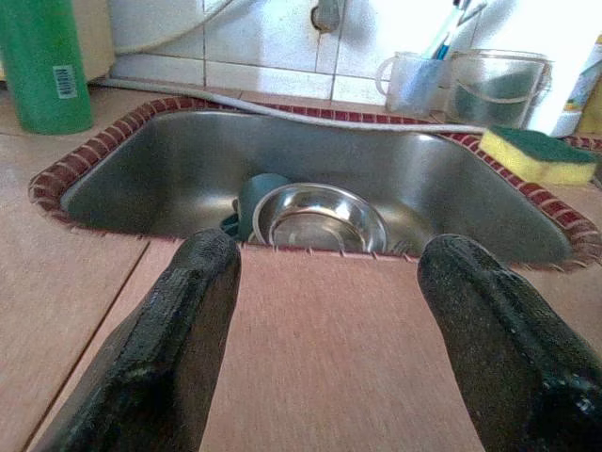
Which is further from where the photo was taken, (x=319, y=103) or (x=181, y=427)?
(x=319, y=103)

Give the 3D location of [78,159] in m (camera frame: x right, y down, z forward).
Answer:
(-0.178, -0.049, 0.296)

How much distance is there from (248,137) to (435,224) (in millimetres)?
275

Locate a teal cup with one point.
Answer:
(256,193)

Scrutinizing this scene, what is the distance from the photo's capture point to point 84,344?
0.148 metres

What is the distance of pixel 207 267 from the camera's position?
8.0 cm

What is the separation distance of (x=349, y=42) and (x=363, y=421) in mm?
510

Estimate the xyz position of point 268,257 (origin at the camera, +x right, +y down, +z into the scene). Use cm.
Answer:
(-2.0, 2.0, 20.9)

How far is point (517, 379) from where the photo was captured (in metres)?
0.063

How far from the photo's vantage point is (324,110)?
511mm

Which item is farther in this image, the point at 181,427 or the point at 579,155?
the point at 579,155

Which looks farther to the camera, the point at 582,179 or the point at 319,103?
the point at 319,103

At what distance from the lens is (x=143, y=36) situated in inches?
20.17

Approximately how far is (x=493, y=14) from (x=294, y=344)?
1.819 ft

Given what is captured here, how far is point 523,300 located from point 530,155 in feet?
1.147

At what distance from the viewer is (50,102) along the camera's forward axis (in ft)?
1.033

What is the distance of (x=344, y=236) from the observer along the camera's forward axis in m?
0.425

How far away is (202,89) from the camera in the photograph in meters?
0.530
